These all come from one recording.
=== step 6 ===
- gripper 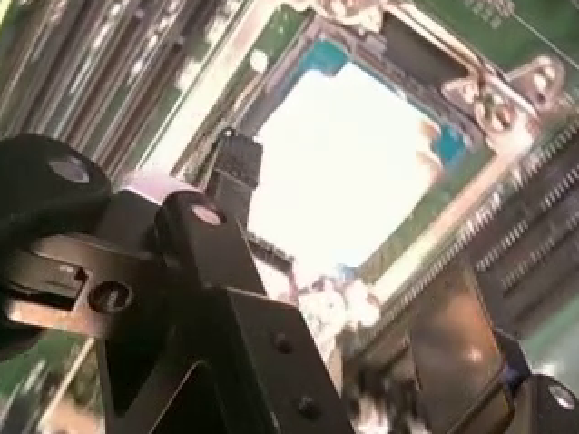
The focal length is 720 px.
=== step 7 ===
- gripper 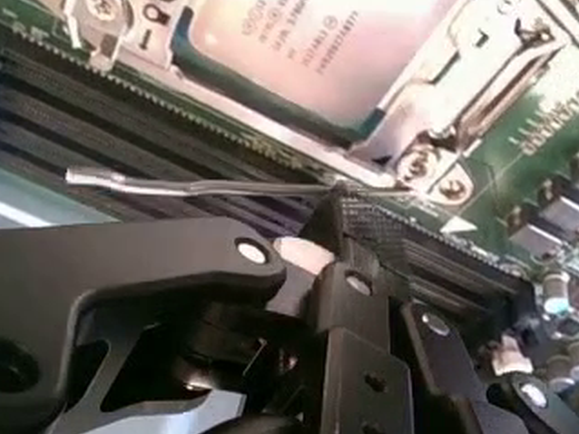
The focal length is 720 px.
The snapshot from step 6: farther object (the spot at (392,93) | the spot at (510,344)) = The spot at (392,93).
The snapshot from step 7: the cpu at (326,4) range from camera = 13cm.
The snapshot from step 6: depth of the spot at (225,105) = 17cm.
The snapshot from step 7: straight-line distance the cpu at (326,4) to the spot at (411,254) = 7cm.
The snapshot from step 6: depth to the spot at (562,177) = 18cm.
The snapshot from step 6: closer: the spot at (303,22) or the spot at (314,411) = The spot at (314,411).
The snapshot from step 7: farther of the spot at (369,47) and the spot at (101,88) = The spot at (101,88).
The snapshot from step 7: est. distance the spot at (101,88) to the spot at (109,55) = 1cm.
